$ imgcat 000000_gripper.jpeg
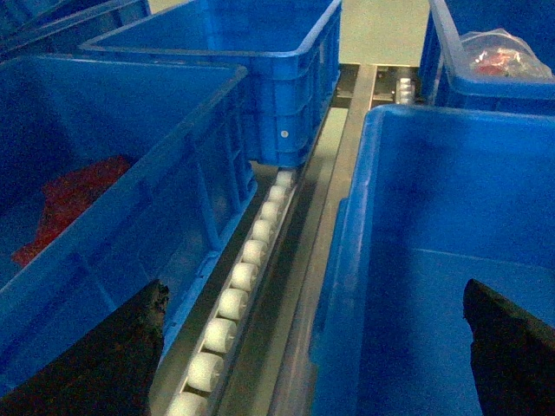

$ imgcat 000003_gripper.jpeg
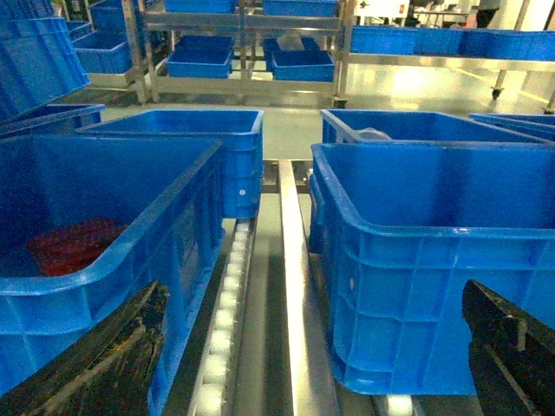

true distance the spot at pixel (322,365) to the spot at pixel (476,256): 19 centimeters
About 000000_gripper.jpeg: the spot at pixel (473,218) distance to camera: 34 centimeters
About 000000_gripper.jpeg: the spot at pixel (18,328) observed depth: 18 centimeters
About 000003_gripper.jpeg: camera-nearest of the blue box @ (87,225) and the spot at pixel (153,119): the blue box @ (87,225)
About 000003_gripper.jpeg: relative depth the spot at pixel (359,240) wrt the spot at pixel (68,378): 20 centimeters
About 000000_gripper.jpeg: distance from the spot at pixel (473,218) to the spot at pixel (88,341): 35 centimeters
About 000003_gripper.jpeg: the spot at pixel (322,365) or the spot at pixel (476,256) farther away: the spot at pixel (322,365)
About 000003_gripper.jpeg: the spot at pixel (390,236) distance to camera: 25 centimeters
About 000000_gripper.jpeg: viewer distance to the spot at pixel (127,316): 8 centimeters
